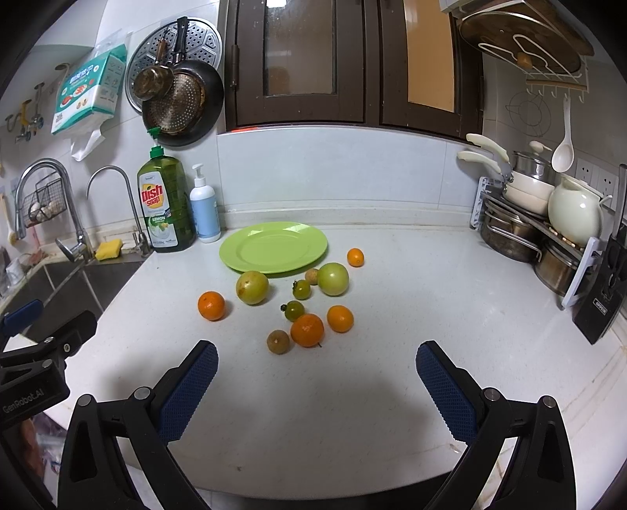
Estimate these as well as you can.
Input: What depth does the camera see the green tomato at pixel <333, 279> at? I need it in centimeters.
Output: 34.9 cm
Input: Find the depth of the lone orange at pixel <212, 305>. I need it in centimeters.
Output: 30.6 cm
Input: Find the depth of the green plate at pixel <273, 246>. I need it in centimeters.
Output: 50.0 cm
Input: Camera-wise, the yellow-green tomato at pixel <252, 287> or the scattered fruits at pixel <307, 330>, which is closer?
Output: the scattered fruits
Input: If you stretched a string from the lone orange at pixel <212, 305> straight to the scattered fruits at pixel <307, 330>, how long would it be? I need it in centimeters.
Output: 13.7 cm
